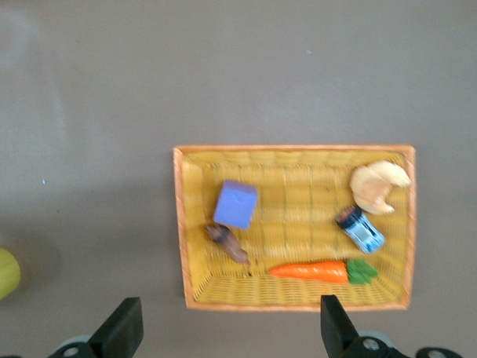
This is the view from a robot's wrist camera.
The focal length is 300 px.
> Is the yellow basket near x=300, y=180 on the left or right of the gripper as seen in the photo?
Right
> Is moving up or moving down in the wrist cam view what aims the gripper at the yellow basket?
Up
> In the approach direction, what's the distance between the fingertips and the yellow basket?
39.9 cm
